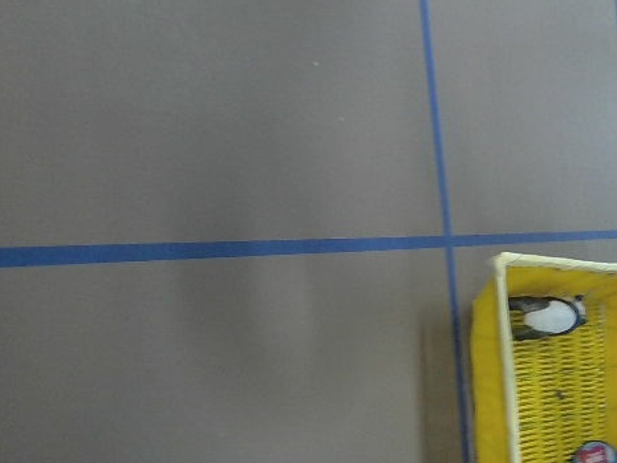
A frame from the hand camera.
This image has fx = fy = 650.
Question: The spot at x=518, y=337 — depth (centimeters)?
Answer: It's about 53.0 centimeters away.

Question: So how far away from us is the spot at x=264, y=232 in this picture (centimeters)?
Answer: The camera is 44.4 centimeters from the spot at x=264, y=232.

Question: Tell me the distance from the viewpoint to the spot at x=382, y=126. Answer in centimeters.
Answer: Maybe 51.2 centimeters.

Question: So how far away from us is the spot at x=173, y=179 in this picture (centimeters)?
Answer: Approximately 41.6 centimeters.

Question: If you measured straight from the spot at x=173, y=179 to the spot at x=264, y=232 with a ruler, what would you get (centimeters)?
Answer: It comes to 6.8 centimeters.

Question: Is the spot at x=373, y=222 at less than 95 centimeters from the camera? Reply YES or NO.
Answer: YES

